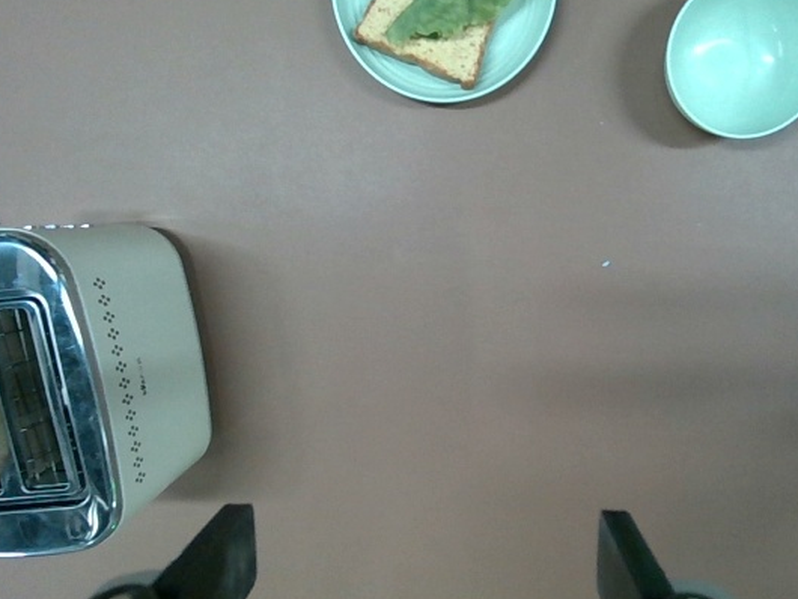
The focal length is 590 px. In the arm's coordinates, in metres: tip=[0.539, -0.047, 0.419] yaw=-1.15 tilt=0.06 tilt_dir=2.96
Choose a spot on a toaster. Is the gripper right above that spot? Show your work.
Toaster: at (115, 381)
Where the gripper would land: (468, 325)
Gap right in the image ~ -0.268 m
Gap up in the image ~ -0.018 m
Image right, in the arm's axes = (cos(yaw), sin(yaw)) = (cos(-1.15), sin(-1.15)) = (0.408, -0.913)
Image up, in the arm's axes = (-sin(yaw), cos(yaw)) = (0.913, 0.408)
Move = gap right * image right + gap up * image up = -0.268 * (0.408, -0.913) + (-0.018) * (0.913, 0.408) = (-0.126, 0.237) m
Goal = tip + move = (0.539, -0.047) + (-0.126, 0.237) = (0.413, 0.190) m
Length of the move = sqrt((-0.126)**2 + 0.237**2) = 0.268 m
Lined up (within 0.02 m)? 0.268 >= 0.02, so no
